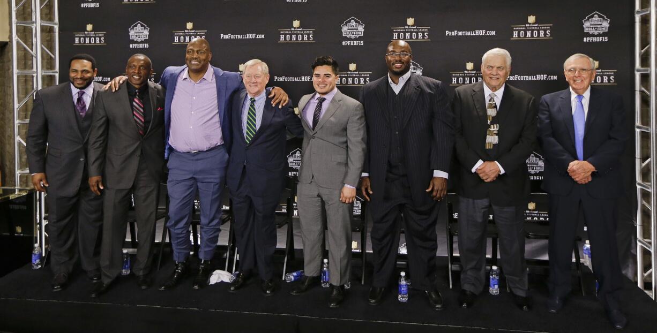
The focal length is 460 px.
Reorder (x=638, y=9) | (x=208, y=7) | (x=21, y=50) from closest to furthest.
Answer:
1. (x=638, y=9)
2. (x=208, y=7)
3. (x=21, y=50)

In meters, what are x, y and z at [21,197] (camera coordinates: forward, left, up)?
(4.05, 2.69, -0.27)

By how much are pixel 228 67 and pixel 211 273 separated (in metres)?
1.93

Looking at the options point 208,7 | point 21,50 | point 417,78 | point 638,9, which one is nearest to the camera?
point 417,78

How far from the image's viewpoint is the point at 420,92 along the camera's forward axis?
2941 millimetres

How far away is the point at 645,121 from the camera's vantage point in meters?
3.93

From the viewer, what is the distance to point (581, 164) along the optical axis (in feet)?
9.39

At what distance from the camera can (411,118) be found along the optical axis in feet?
9.68

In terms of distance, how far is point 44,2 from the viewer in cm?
443

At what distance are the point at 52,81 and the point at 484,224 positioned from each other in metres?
4.56

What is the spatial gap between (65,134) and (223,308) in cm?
169

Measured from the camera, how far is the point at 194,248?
13.3ft

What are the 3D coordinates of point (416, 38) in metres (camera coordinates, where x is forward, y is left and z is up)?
(4.06, -0.77, 1.12)

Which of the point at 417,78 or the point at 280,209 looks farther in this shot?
the point at 280,209

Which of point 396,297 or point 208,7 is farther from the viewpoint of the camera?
point 208,7

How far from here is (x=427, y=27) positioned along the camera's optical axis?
404 cm

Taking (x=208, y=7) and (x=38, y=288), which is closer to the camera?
(x=38, y=288)

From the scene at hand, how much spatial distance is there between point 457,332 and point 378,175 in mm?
1065

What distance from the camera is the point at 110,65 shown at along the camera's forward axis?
14.8 ft

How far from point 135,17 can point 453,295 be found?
12.4 feet

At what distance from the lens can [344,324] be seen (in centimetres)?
286

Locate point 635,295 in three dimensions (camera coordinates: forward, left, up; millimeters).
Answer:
(3234, -2151, -902)

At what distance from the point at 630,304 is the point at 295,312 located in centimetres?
224
